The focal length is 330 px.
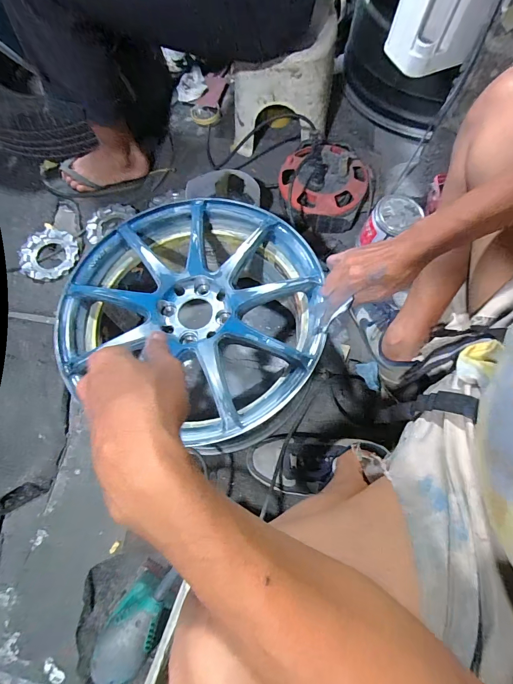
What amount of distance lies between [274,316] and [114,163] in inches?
21.76

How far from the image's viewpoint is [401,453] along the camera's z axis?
1.256 feet

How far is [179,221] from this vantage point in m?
0.622

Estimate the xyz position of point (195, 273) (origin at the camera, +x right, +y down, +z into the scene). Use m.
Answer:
(-0.106, -0.118, 0.570)

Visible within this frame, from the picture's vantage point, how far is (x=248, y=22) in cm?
59.6

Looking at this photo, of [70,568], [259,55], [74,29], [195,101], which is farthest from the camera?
[195,101]

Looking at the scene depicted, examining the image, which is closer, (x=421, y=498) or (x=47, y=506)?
(x=421, y=498)

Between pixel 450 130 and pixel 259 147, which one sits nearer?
pixel 450 130

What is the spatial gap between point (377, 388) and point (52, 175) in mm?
979

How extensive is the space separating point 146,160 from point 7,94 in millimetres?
323

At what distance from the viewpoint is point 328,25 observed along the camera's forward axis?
0.699 meters

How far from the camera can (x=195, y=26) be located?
0.601m

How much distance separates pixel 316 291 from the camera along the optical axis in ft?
1.738

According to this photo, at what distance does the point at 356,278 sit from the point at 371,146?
664 mm

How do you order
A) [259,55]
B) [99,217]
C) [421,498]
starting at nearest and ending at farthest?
[421,498]
[259,55]
[99,217]

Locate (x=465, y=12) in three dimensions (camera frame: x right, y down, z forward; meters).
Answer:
(0.304, -0.479, 0.480)

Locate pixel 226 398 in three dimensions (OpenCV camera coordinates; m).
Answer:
(-0.043, 0.080, 0.463)

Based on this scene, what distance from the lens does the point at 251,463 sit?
605 mm

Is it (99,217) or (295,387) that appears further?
(99,217)

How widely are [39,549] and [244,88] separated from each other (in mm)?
1038

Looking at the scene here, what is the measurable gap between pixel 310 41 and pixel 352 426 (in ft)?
2.565

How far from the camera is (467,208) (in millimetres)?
371

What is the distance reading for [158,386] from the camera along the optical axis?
0.659ft
